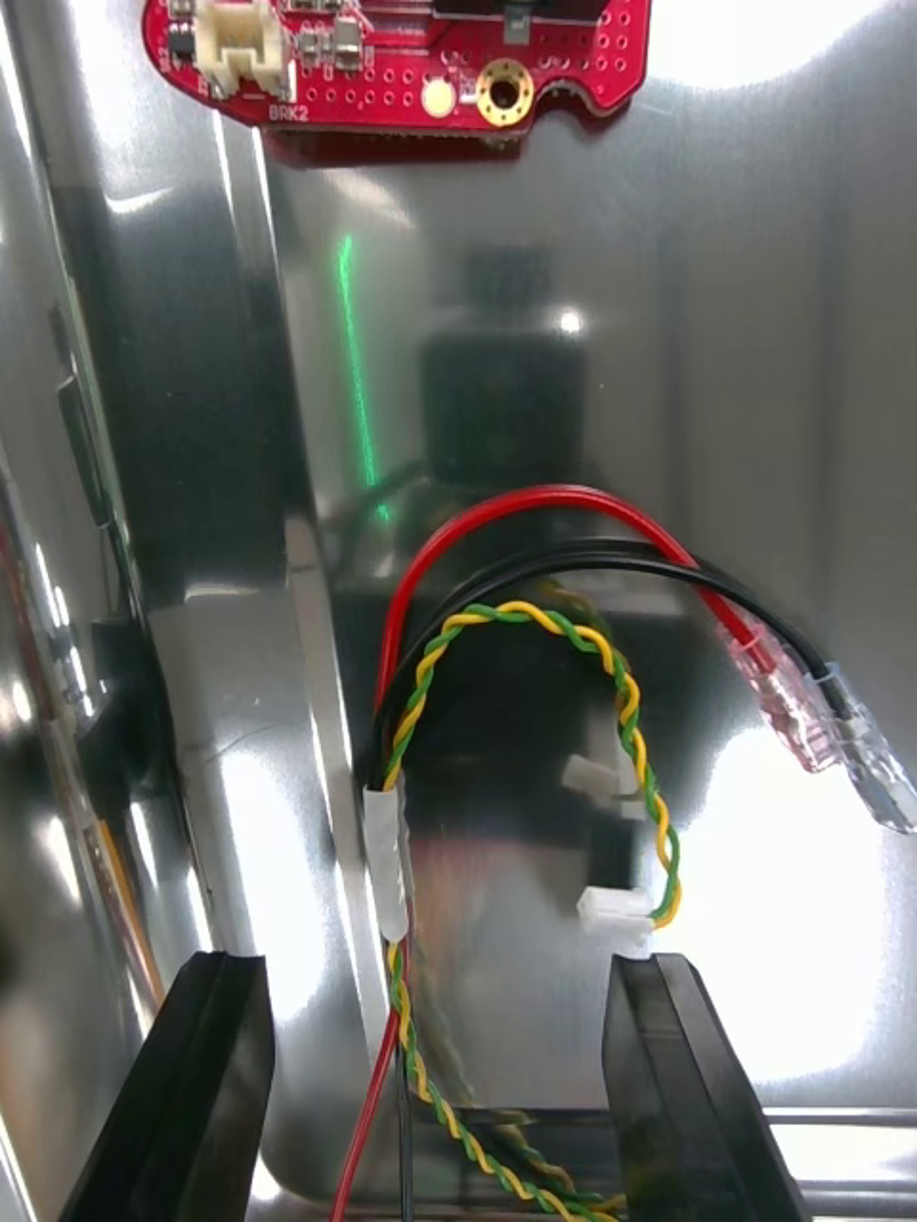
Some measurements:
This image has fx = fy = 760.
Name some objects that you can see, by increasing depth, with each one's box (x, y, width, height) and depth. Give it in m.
red circuit board: [143, 0, 507, 139], 0.077 m
red wire: [374, 485, 400, 223], 0.097 m
black wire: [369, 538, 479, 249], 0.098 m
yellow green twisted cable: [384, 600, 298, 328], 0.102 m
red wire: [331, 938, 78, 284], 0.129 m
black wire: [395, 1043, 20, 179], 0.132 m
yellow green twisted cable: [388, 943, 231, 279], 0.133 m

